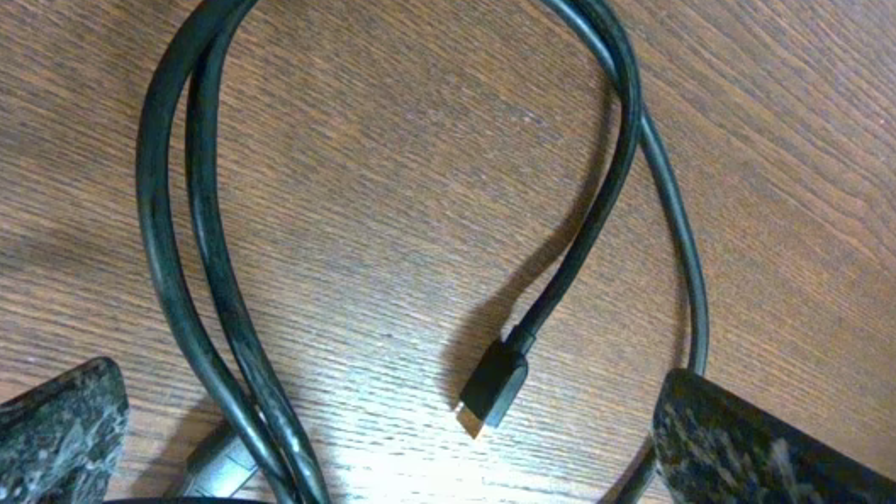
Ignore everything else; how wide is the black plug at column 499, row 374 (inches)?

~0.6 inches.

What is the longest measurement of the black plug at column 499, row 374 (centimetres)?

~3.6 centimetres.

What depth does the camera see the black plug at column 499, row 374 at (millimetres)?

~165 millimetres.

